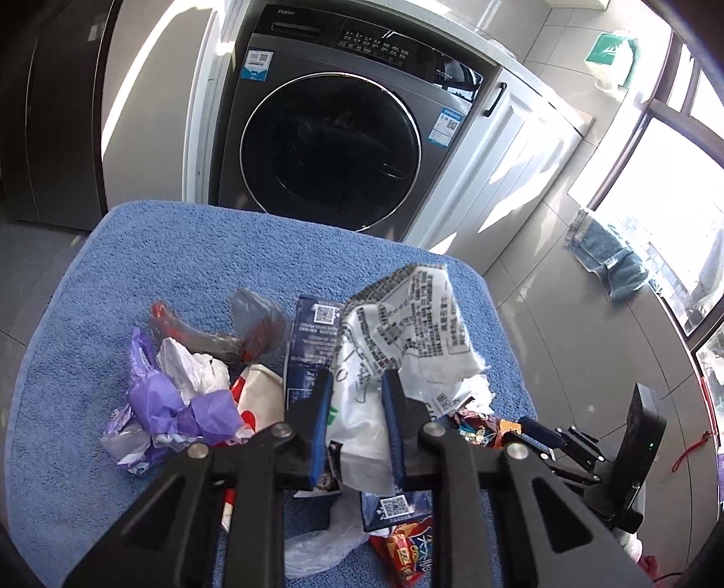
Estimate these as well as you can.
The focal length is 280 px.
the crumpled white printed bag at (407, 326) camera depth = 11.7 centimetres.
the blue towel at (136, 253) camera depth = 23.5 centimetres.
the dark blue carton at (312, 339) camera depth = 17.6 centimetres.
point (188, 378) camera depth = 15.5 centimetres.
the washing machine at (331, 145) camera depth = 61.8 centimetres.
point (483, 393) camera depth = 27.4 centimetres.
